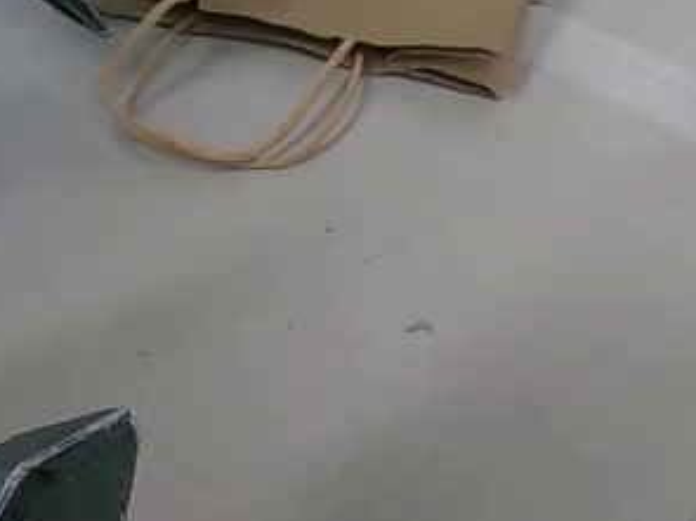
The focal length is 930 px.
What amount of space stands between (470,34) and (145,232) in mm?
156

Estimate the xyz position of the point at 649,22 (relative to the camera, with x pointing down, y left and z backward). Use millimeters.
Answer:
(-114, -146, -447)

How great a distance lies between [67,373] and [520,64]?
24.1 centimetres

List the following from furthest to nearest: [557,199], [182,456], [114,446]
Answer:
[557,199]
[182,456]
[114,446]

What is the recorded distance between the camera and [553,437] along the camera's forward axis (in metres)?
0.24

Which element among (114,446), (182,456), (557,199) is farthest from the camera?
(557,199)

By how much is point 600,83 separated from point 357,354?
0.649 ft

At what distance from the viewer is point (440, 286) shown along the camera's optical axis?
11.29 inches

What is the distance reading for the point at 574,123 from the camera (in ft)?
1.21

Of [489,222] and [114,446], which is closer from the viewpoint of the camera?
[114,446]

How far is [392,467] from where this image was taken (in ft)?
0.76

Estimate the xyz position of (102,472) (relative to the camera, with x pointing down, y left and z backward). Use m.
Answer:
(0.021, 0.024, -0.091)

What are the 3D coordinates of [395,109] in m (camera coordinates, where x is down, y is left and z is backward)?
(-0.057, -0.019, -0.361)

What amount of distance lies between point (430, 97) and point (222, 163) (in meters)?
0.09

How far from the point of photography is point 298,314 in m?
0.27

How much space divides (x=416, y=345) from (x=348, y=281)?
32mm

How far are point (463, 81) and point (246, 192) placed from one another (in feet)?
0.38

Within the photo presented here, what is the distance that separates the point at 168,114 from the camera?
34.4 centimetres

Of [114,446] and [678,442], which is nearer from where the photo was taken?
[114,446]

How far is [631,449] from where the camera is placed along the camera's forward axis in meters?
0.24

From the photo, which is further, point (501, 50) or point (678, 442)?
point (501, 50)

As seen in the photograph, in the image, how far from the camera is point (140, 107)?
0.35m

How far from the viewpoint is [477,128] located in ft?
1.17
